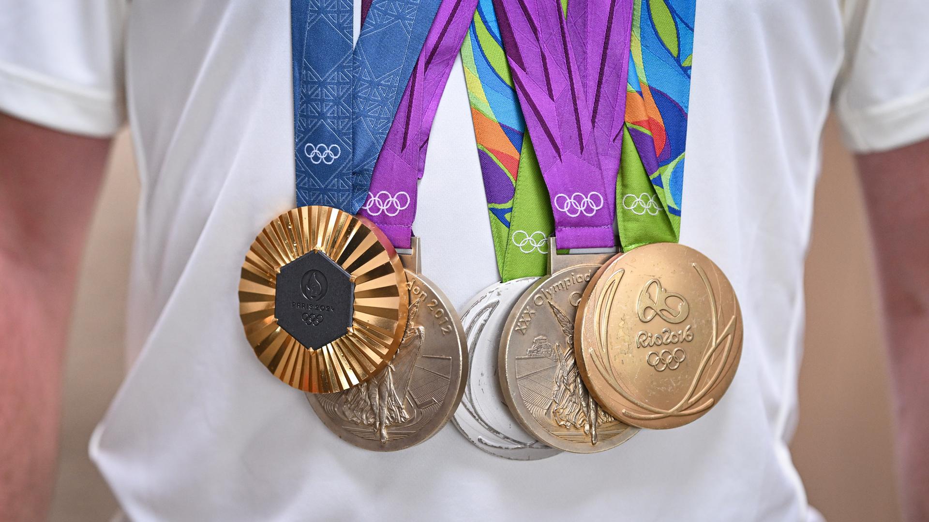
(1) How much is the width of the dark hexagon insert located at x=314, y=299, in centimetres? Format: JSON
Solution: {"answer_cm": 3.6}
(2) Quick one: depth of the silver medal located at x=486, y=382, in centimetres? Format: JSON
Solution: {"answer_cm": 44.8}
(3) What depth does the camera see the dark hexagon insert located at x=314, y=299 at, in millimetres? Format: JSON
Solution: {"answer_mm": 438}
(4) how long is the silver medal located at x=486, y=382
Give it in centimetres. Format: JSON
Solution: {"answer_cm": 7.8}
